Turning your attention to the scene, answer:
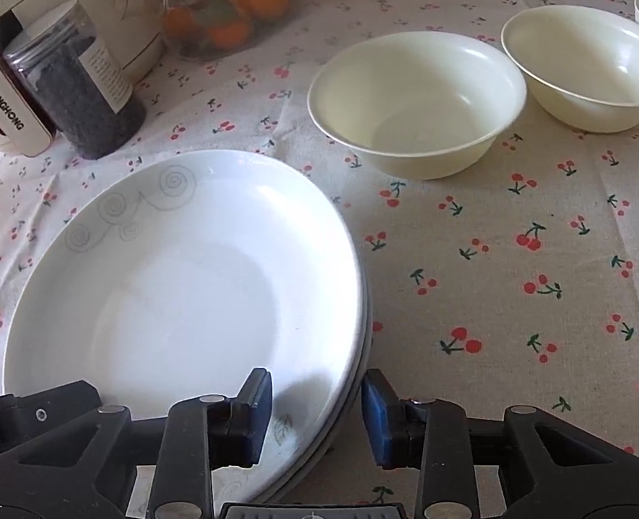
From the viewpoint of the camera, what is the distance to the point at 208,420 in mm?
90

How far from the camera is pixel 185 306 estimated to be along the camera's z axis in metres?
0.187

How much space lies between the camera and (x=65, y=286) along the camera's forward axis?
189mm

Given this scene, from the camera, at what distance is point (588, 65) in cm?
24.4

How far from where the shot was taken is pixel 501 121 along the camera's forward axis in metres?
0.212

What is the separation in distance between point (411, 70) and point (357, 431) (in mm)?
201

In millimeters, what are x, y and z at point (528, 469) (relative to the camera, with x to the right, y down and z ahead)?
(34, 34, 64)

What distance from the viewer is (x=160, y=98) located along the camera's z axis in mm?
353

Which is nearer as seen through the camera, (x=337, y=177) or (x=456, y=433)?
(x=456, y=433)

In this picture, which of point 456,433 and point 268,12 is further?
point 268,12

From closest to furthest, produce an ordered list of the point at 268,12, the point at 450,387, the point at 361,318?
the point at 361,318 → the point at 450,387 → the point at 268,12

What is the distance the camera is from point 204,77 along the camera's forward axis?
345mm

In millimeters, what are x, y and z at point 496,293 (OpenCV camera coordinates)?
(76, 14, 188)

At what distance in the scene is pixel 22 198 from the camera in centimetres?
33.6

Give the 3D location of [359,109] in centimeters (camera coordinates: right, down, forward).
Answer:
(2.3, -8.6, 25.4)

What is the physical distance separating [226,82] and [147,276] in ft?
0.647

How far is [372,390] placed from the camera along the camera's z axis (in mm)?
111

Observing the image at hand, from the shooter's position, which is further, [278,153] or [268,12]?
[268,12]

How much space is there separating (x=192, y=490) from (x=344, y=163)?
0.215 metres

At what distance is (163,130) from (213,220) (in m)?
0.162

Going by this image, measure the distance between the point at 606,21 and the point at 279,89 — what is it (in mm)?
231

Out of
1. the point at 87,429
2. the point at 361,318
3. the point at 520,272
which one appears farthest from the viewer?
the point at 520,272

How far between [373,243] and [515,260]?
6.7 centimetres
